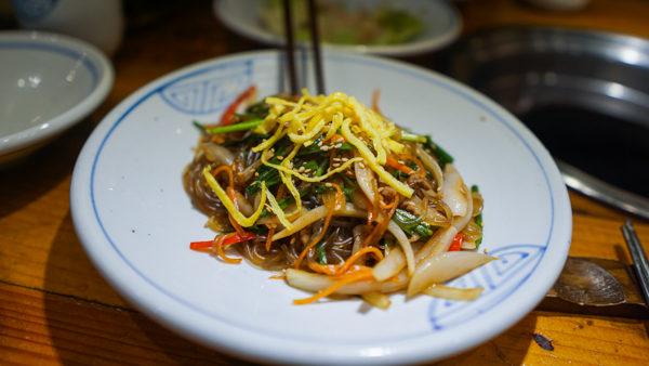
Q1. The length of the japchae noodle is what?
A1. around 0.15 m

